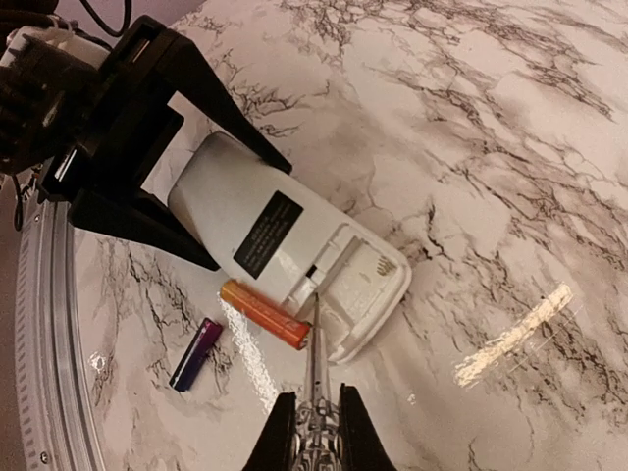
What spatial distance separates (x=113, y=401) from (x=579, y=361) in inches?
10.07

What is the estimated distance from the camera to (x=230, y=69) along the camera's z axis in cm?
29.2

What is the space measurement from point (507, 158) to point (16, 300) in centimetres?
46.2

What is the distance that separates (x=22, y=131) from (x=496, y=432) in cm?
18.9

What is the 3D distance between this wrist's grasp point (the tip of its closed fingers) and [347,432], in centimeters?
2.6

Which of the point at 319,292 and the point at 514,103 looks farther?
the point at 514,103

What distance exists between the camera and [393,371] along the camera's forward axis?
5.23 inches

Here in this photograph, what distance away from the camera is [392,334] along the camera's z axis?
140mm

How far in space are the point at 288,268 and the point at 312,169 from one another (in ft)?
0.26

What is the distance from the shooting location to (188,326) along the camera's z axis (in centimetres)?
18.0

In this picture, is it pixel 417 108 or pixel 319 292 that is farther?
pixel 417 108

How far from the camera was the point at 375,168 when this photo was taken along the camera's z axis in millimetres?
182

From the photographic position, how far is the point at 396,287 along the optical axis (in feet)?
0.41

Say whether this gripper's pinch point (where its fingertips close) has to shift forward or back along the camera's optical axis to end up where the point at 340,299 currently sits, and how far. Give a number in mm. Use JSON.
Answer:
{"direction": "forward", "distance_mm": 40}

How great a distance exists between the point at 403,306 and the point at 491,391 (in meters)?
0.05

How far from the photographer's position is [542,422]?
0.10 m

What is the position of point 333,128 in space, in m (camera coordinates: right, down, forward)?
(0.017, -0.066, 0.207)

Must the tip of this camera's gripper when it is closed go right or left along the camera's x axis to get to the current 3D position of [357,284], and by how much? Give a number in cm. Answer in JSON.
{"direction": "right", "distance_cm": 1.8}

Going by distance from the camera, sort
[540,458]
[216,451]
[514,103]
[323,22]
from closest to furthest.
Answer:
[540,458] < [216,451] < [514,103] < [323,22]

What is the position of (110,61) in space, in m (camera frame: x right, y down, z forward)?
(-0.089, -0.078, 0.122)

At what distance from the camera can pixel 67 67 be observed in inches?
2.66

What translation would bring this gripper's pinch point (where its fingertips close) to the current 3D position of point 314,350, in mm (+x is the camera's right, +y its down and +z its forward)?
(0, -12, 14)

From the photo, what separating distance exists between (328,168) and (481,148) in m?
0.09

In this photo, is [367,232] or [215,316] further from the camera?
[215,316]

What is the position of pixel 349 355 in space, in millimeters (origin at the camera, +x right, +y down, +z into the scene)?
(18, 51, 134)

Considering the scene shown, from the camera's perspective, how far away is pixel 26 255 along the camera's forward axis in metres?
0.30

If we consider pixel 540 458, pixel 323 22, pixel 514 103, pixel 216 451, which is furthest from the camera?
pixel 323 22
